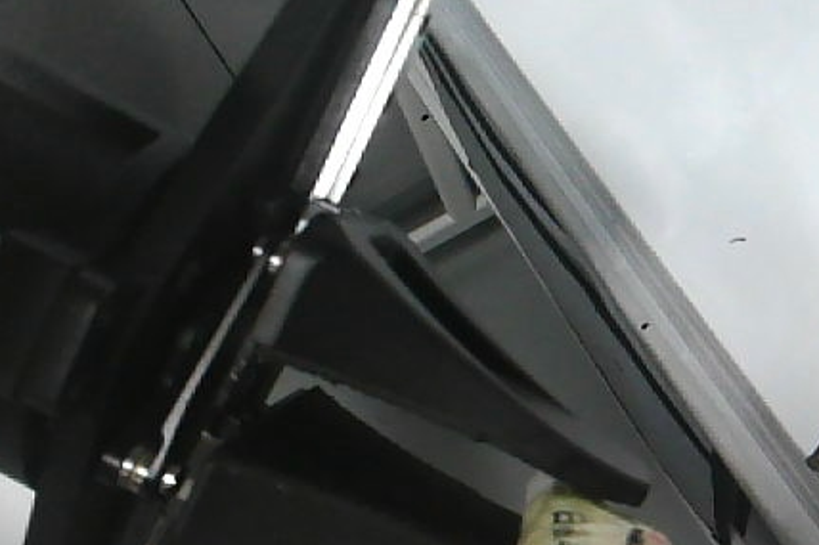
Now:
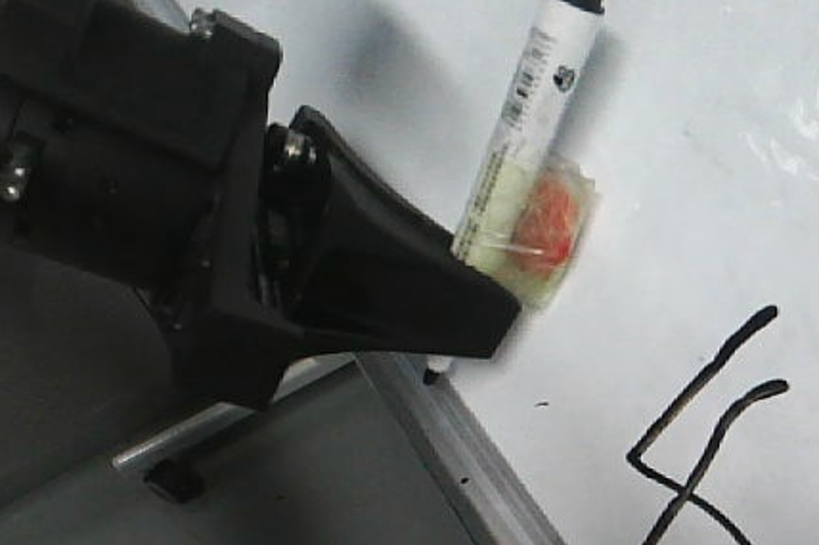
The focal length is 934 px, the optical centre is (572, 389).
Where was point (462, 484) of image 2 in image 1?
[642, 330]
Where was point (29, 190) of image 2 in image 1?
moved
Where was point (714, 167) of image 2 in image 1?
out of view
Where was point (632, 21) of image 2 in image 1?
out of view
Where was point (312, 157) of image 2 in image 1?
moved
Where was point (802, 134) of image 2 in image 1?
out of view
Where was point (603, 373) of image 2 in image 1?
[816, 202]
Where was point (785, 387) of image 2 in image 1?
out of view
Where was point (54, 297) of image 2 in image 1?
hidden
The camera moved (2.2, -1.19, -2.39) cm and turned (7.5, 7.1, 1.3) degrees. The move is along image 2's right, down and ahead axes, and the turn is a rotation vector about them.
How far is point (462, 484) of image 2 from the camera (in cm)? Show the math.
Same point in image 1: (642, 330)
Lens distortion: small
Without the rotation = (642, 330) rotated by (-7.5, -7.1, -1.3) degrees = (526, 452)
Parallax in x = 526 - 462 = 64 px
Pixels from centre = 526 - 572 = -46 px
Depth = (focal length · move right - pixels from centre · move ahead) / parallax = (934 · 2.2 - (-46) · (-2.39)) / 64 = (2054.8 - 109.94) / 64 = 1944.86 / 64 = 30.4 cm
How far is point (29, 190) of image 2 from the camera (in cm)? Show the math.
Same point in image 1: it moved, so can't triangulate
Depth by eye ≈ 21.0 cm
